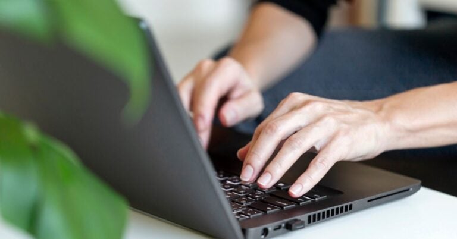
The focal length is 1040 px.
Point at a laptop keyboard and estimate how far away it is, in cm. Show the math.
Pixel: (263, 197)
Edge pixels: (225, 195), (326, 197)
Apparent size = sqrt((326 - 225)**2 + (197 - 195)**2) = 101 px
Physical size ~ 11.0 cm
Depth = focal length * physical size / apparent size = 1040 * 11.0 / 101 = 113.3 cm
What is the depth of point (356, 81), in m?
1.61
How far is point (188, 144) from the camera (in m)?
0.93
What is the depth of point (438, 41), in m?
1.63
